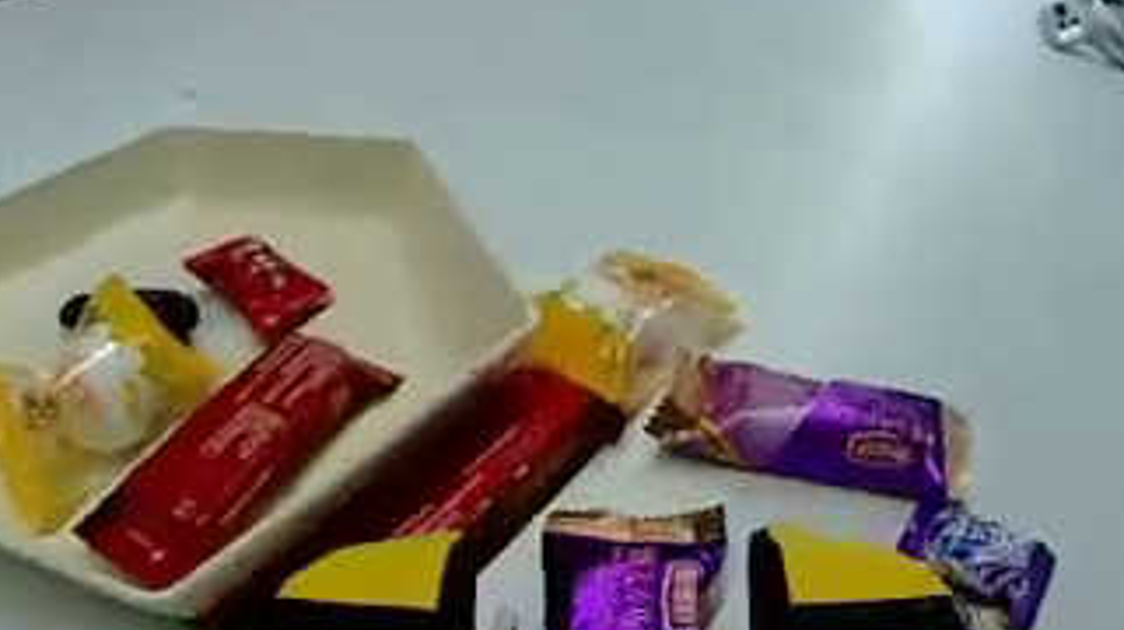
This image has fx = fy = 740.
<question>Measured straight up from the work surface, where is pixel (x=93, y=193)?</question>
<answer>It's 2.5 centimetres up.</answer>
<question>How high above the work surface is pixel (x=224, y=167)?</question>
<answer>It's 2.1 centimetres up.</answer>
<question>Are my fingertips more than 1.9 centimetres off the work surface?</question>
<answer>Yes.</answer>
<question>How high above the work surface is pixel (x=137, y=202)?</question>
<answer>Its height is 1.5 centimetres.</answer>
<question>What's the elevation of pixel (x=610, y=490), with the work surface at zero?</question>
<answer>It's 0.0 centimetres up.</answer>
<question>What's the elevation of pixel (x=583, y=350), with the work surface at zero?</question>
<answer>Its height is 1.7 centimetres.</answer>
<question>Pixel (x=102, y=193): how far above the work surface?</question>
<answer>Its height is 2.3 centimetres.</answer>
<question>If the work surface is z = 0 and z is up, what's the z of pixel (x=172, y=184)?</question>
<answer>Its height is 1.6 centimetres.</answer>
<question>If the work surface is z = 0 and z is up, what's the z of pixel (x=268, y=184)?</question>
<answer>Its height is 1.7 centimetres.</answer>
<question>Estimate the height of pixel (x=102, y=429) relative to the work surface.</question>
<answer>Its height is 2.0 centimetres.</answer>
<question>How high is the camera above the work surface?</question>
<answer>It's 14.7 centimetres up.</answer>
